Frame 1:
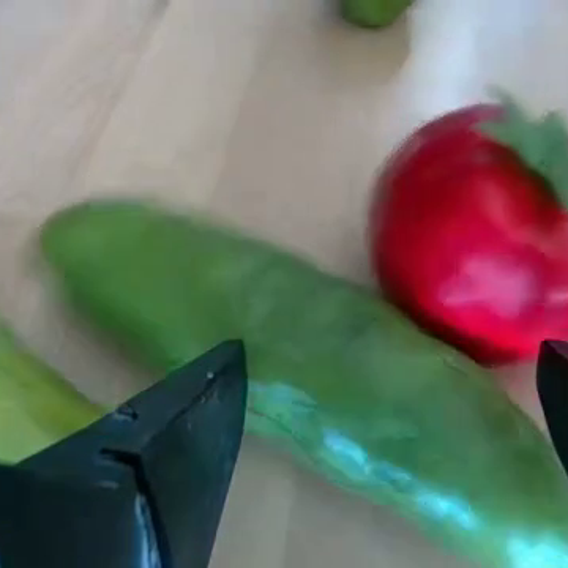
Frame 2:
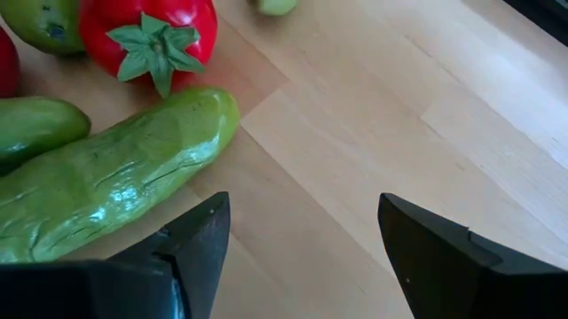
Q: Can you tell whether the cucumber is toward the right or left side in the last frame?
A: left
